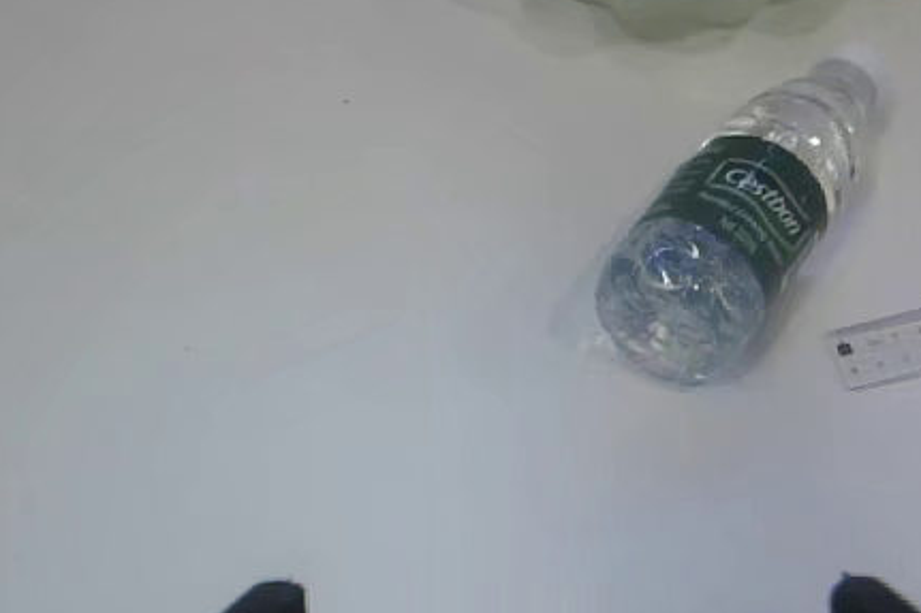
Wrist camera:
depth to the bottle - 377 millimeters
breadth of the bottle - 57 millimeters
